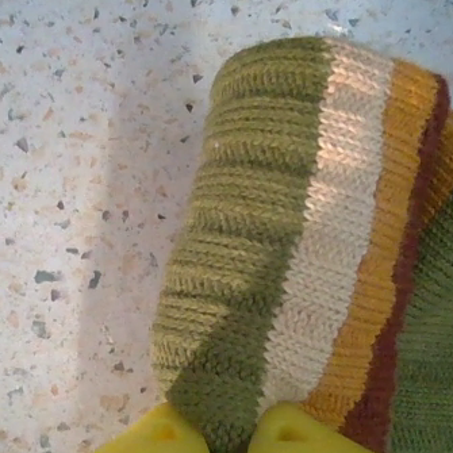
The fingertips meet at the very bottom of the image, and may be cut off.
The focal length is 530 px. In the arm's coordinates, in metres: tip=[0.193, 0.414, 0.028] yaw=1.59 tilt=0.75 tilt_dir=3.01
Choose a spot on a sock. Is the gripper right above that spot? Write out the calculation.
Sock: at (369, 272)
Where the gripper would land: (221, 432)
Error right in the picture ≈ 0.021 m
Error up in the picture ≈ 0.027 m
Picture right, in the arm's axes = (cos(yaw), sin(yaw)) = (cos(1.59), sin(1.59)) = (-0.019, 1.000)
Picture up, in the arm's axes = (-sin(yaw), cos(yaw)) = (-1.000, -0.019)
Move = error right · picture right + error up · picture up = 0.021 · (-0.019, 1.000) + 0.027 · (-1.000, -0.019) = (-0.027, 0.020) m
Target = tip + move = (0.193, 0.414) + (-0.027, 0.020) = (0.166, 0.434) m
Length of the move = √((-0.027)² + 0.020²) = 0.034 m
Lined up (within 0.02 m)? 0.034 ≥ 0.02, so no
